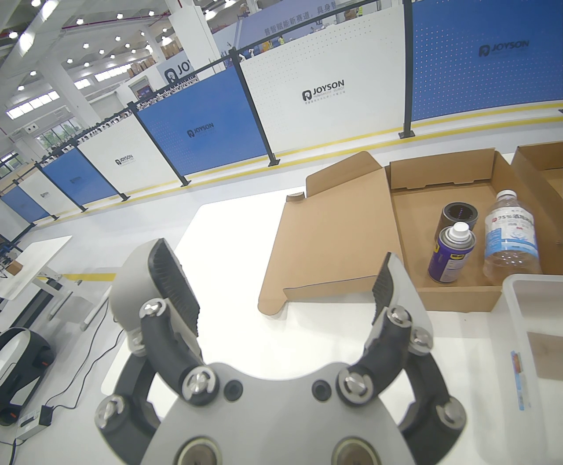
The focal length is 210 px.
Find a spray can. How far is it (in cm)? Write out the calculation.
Position in the image: (456, 241)
Opposite edges: (436, 244), (466, 260)
Apparent size = √((466 − 436)² + (260 − 244)²) = 34 px
Physical size ≈ 4.5 cm
Distance from the camera = focal length × physical size / apparent size = 210 × 4.5 / 34 = 27.8 cm
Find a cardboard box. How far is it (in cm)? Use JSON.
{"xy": [315, 259], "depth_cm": 42.0}
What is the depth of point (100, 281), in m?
2.25
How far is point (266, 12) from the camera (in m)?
2.21
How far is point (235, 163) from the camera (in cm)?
290.7
